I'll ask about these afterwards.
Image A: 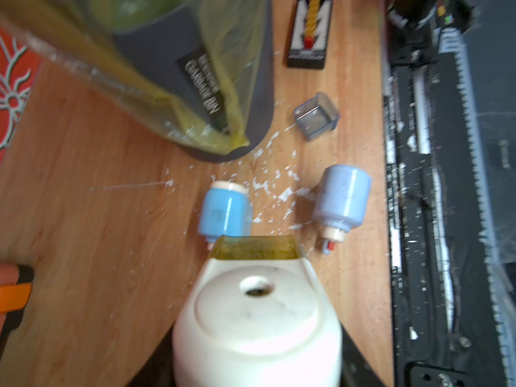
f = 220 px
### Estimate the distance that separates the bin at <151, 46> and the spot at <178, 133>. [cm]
7.9

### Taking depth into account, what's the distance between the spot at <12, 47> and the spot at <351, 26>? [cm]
66.7

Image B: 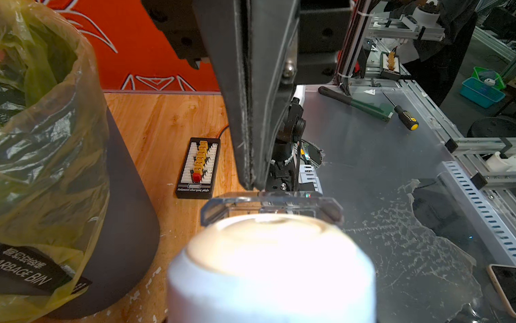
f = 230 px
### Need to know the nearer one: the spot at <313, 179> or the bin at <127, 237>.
bin at <127, 237>

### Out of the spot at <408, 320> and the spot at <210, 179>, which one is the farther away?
spot at <210, 179>

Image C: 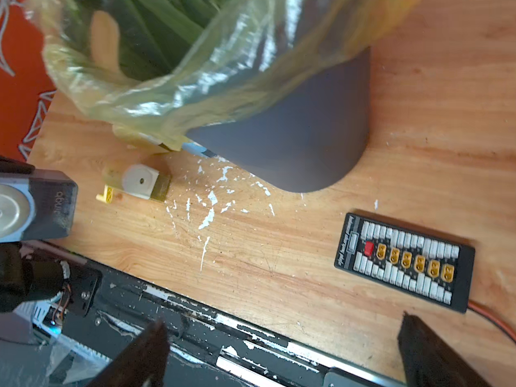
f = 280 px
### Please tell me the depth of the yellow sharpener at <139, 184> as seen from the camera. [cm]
45.1

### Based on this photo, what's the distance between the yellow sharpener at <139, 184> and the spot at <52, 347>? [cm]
33.4

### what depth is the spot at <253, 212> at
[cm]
42.7

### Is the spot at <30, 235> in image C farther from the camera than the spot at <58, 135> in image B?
yep

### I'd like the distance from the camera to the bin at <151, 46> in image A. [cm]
13.9

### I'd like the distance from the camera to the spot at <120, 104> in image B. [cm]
62.0

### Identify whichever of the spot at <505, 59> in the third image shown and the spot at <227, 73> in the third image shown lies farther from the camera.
spot at <505, 59> in the third image shown

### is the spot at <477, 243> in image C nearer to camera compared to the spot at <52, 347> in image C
yep

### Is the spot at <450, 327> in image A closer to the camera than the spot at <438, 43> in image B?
yep

